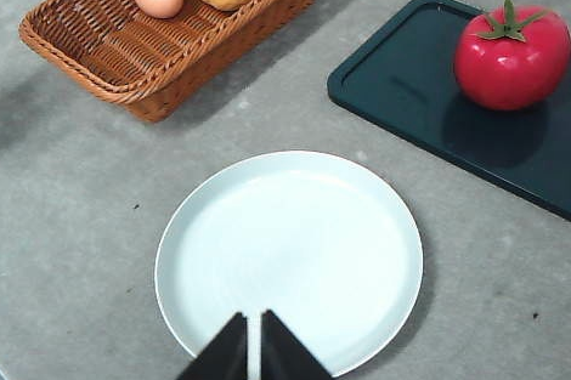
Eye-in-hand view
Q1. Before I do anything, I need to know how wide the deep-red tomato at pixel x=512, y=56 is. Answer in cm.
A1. 7.7 cm

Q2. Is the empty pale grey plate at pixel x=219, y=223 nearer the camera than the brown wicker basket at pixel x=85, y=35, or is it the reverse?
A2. the empty pale grey plate

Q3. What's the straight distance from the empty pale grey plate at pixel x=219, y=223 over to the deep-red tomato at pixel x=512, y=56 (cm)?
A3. 24.4 cm

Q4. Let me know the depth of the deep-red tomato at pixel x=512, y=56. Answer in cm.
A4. 39.0 cm

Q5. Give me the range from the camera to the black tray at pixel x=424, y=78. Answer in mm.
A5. 475 mm

